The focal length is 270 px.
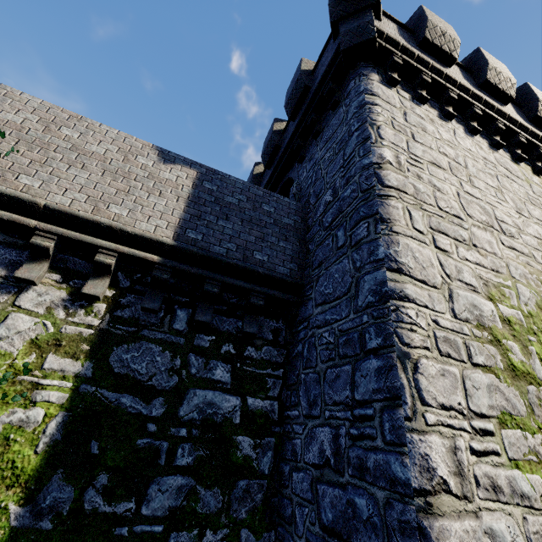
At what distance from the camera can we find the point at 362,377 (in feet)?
11.8

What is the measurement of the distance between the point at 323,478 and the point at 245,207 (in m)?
5.44

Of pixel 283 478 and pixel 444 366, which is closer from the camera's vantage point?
pixel 444 366

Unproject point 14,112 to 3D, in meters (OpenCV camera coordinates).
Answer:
(-5.10, -3.16, 5.40)

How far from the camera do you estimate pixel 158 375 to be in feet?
15.7

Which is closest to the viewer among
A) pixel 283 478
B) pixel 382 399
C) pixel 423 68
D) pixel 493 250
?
pixel 382 399

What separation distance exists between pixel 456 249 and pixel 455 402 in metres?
2.71

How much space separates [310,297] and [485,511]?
12.4 ft

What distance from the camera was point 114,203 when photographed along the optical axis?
5.36 metres

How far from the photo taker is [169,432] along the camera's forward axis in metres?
4.48

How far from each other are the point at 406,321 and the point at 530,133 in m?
9.97

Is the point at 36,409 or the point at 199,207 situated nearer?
the point at 36,409

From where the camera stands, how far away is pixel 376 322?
3713mm

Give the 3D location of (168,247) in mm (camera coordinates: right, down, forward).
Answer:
(-2027, -463, 5383)

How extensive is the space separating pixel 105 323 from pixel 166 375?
56.0 inches

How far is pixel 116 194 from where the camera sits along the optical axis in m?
5.46

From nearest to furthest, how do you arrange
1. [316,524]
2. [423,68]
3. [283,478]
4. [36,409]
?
1. [316,524]
2. [36,409]
3. [283,478]
4. [423,68]

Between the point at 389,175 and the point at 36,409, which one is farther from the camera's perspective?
the point at 389,175

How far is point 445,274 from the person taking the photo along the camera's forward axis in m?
4.29

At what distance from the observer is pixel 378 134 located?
5676 millimetres

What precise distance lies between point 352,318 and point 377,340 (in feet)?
2.07

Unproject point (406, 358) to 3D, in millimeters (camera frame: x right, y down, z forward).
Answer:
(1652, 1072, 3314)

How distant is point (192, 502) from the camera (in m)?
4.20
